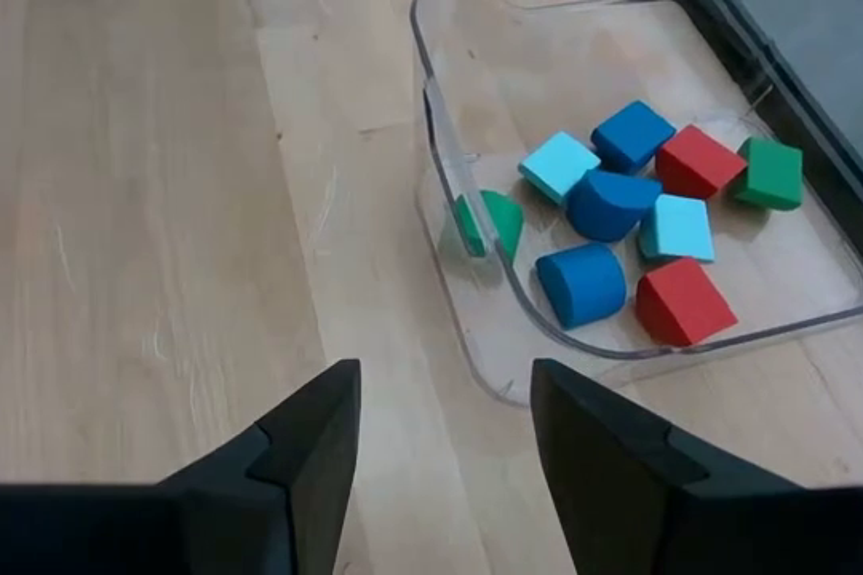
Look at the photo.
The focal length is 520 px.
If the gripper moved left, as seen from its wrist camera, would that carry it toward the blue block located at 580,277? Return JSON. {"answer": "no"}
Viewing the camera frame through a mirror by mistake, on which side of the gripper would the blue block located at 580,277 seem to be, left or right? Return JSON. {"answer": "left"}
